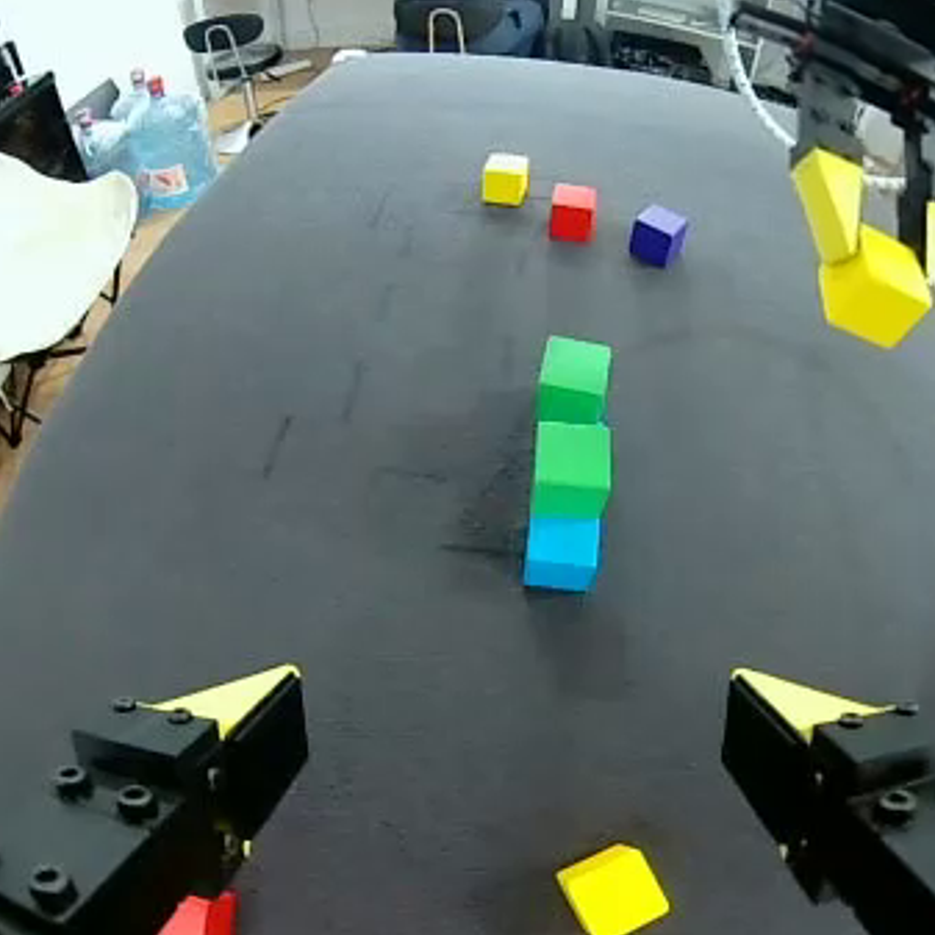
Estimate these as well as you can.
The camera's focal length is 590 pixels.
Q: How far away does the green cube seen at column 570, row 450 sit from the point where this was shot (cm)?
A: Roughly 23.9 cm.
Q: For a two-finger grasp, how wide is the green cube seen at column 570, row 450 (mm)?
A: I'd say 29 mm.
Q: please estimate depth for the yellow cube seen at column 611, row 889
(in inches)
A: Roughly 6.8 in.
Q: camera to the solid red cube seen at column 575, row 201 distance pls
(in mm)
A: 386 mm.
